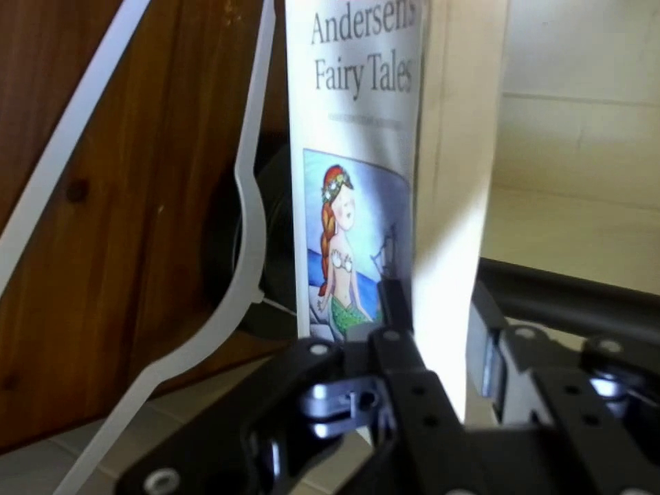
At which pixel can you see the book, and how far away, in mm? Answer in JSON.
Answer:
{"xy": [383, 190], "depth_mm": 167}

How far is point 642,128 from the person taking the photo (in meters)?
0.381

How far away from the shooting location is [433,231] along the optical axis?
15.6cm

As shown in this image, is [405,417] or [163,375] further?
[163,375]

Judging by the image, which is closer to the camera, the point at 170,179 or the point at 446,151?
the point at 446,151

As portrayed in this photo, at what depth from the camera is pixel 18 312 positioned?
228mm

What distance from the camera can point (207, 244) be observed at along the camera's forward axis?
0.310 meters

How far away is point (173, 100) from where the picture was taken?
0.269 metres

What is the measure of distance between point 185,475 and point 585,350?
0.309ft

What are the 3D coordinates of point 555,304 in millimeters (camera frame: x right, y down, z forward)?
(122, 31, 269)

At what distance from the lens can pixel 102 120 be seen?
0.239 metres

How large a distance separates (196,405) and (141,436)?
0.154 ft

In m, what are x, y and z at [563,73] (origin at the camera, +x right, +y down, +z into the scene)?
(0.186, -0.139, 0.398)

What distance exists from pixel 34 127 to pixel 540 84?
0.362m

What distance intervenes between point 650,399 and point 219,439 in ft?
0.294

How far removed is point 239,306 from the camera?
12.00 inches

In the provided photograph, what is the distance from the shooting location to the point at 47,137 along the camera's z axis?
22.2 cm

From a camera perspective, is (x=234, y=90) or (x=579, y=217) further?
(x=579, y=217)
